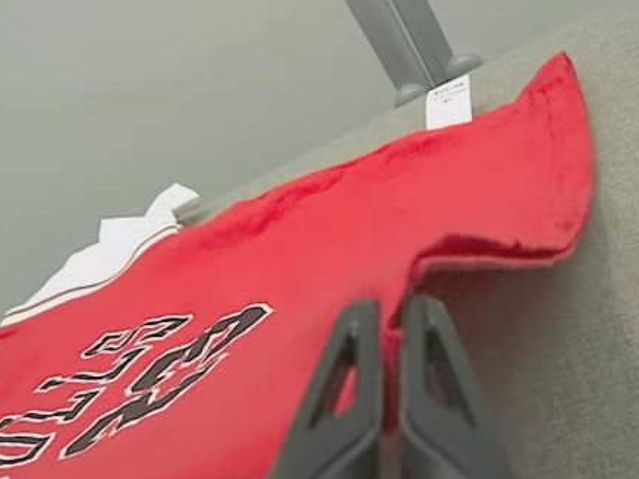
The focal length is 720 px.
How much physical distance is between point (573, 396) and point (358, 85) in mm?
542

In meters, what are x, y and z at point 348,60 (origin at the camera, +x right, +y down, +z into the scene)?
(0.030, -0.176, 0.718)

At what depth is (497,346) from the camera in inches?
10.48

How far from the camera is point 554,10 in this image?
68.0cm

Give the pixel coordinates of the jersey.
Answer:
[134,412]

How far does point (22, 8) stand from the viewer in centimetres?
67.4

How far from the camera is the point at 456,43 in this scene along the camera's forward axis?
0.712 metres

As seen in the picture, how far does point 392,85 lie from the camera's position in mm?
732

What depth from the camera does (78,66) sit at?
70.9cm

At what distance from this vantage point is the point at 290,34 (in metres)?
0.696

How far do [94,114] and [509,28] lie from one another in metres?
0.421

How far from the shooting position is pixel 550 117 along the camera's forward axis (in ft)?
1.114

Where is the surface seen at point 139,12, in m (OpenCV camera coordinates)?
(-0.162, -0.207, 0.674)

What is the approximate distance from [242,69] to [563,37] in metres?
0.371

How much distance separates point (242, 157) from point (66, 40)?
203mm
